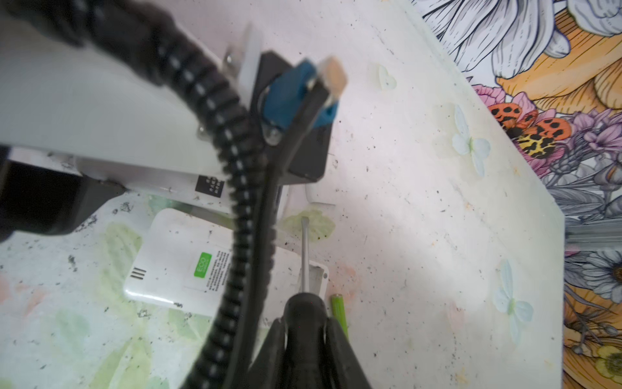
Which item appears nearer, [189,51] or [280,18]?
[189,51]

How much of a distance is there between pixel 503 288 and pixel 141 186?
0.470 metres

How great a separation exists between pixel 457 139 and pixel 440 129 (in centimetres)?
4.1

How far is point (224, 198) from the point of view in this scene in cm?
15.9

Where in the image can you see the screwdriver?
(305, 265)

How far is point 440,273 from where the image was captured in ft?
0.898

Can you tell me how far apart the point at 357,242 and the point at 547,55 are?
409 mm

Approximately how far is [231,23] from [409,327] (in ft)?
1.111

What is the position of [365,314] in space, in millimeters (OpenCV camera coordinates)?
(59, 100, 215)

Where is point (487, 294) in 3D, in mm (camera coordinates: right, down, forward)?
(260, 118, 310)

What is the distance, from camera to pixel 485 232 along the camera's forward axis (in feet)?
1.097

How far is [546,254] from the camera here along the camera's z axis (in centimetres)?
41.4

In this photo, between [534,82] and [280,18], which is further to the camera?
[534,82]

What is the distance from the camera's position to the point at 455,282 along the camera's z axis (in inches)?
11.17

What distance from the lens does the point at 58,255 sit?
0.129 metres

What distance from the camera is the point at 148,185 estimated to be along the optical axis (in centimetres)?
14.1

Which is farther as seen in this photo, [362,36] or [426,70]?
[426,70]

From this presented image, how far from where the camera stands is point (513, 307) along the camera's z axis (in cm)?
33.6
